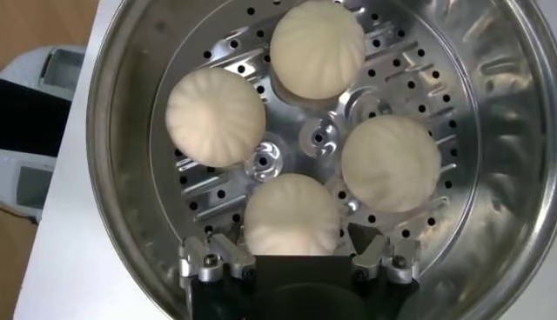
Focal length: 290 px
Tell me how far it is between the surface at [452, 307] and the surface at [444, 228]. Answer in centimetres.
6.8 centimetres

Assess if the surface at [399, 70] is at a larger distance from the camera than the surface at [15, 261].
nope

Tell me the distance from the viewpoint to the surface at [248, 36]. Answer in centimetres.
24.7 centimetres

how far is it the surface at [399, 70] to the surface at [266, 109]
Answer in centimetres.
11.8 centimetres

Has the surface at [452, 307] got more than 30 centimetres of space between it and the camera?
nope

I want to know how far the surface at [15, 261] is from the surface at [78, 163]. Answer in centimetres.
114.6 centimetres

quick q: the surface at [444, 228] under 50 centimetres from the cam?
yep

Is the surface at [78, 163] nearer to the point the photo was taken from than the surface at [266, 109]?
nope

